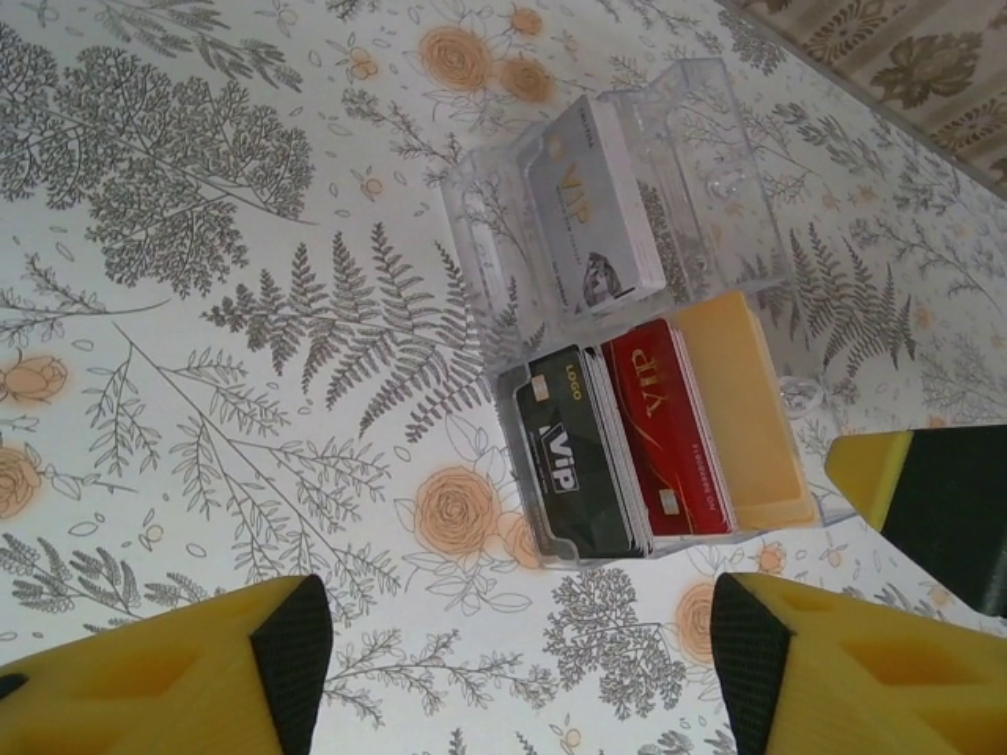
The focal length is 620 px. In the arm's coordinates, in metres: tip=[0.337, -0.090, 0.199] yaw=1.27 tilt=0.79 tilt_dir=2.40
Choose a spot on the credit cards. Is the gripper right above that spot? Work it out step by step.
Credit cards: at (565, 474)
Going straight down, the gripper lands at: (346, 560)
Gap right in the image ≈ 0.088 m
Gap up in the image ≈ 0.036 m
Image right, in the arm's axes = (cos(yaw), sin(yaw)) = (cos(1.27), sin(1.27)) = (0.296, 0.955)
Image up, in the arm's axes = (-sin(yaw), cos(yaw)) = (-0.955, 0.296)
Move = gap right * image right + gap up * image up = 0.088 * (0.296, 0.955) + 0.036 * (-0.955, 0.296) = (-0.008, 0.095) m
Target = tip + move = (0.337, -0.090) + (-0.008, 0.095) = (0.329, 0.005) m
Distance to move = sqrt((-0.008)^2 + 0.095^2) = 0.095 m
Lined up (within 0.02 m)? 0.095 >= 0.02, so no
